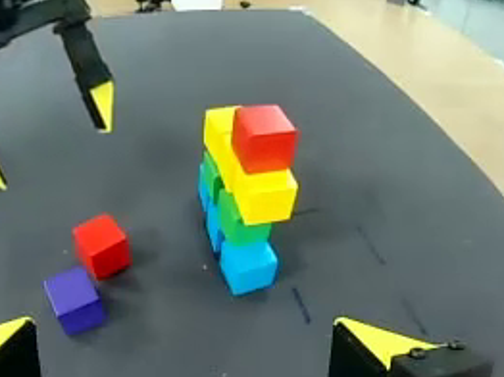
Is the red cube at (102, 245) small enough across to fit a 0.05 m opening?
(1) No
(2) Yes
2
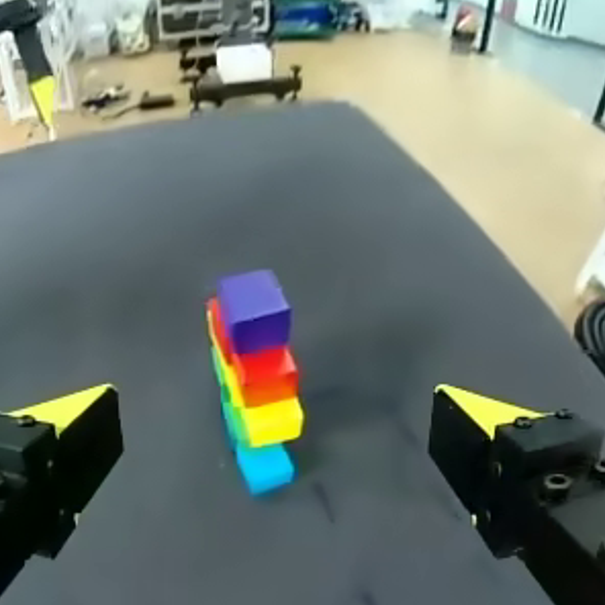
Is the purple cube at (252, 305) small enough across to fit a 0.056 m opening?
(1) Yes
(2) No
1
